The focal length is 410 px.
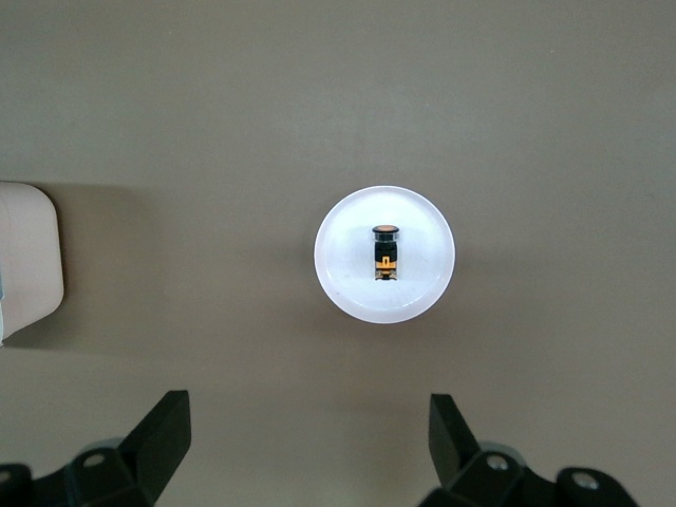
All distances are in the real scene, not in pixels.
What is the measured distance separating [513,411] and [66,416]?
0.693 m

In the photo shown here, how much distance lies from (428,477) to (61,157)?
2.330 feet

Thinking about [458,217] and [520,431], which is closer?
[458,217]

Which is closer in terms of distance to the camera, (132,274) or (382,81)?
(382,81)

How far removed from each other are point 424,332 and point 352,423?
17.6 cm

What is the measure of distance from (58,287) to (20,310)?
0.245ft

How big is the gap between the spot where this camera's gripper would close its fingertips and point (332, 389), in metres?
0.456

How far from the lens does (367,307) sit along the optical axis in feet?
1.857

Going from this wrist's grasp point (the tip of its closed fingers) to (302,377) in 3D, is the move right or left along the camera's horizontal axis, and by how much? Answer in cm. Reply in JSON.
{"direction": "left", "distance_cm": 4.5}

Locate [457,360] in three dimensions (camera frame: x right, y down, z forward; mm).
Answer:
(165, 149, 574)

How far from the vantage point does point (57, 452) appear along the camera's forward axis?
2.176 feet

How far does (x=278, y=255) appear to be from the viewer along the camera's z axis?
1.877 ft

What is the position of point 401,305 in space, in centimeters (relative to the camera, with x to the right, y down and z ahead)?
(8.4, 6.9, 56.2)

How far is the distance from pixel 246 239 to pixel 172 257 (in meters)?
0.114

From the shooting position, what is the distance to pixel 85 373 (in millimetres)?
633

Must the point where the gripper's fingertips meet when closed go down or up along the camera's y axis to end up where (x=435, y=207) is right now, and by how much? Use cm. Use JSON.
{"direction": "up", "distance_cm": 12.1}

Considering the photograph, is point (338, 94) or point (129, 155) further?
point (129, 155)

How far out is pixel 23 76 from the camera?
56.2cm

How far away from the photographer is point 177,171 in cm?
56.5

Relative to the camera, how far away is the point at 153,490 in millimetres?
119

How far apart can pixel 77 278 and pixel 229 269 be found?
0.238 meters

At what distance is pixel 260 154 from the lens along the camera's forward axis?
550mm

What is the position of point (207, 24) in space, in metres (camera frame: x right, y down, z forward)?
(-0.173, -0.300, 0.528)

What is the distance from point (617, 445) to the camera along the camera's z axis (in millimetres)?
573

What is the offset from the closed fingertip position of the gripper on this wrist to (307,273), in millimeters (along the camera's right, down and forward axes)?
(-35, -35, 409)
